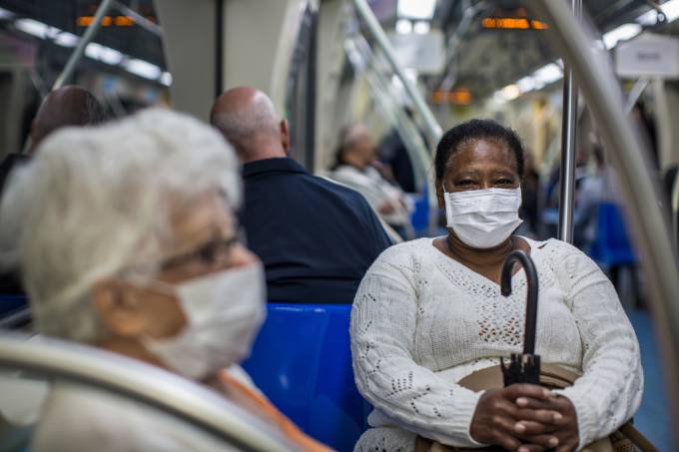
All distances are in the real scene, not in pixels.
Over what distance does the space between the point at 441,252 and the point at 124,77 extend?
2886 millimetres

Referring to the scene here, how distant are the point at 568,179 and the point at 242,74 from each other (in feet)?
8.07

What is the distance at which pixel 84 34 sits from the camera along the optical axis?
3695 millimetres

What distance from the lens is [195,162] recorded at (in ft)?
4.06

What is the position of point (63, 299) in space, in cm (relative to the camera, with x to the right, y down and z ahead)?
(-35, 9, 117)

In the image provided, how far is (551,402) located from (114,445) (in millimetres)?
1164

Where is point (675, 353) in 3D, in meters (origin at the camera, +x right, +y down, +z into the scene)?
(0.42, 0.16, 1.15)

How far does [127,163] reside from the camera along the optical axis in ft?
3.87

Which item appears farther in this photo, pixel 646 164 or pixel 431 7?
pixel 431 7

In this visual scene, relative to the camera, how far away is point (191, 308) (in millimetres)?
1201

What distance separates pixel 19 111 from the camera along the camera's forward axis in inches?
112

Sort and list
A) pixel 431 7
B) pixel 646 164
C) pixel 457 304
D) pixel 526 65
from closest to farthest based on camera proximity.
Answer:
pixel 646 164
pixel 457 304
pixel 431 7
pixel 526 65

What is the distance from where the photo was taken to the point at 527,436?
6.48ft

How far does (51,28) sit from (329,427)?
69.4 inches

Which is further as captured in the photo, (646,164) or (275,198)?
(275,198)

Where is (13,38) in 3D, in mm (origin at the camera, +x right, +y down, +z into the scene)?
(-971, -559, 2719)

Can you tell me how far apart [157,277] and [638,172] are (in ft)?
2.08

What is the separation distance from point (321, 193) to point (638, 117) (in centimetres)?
470

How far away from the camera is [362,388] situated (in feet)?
7.23

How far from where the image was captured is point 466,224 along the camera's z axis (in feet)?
7.77

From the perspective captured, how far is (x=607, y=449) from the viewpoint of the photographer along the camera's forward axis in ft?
6.89

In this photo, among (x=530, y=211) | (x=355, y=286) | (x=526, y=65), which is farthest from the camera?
(x=526, y=65)

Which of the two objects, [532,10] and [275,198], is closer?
[532,10]
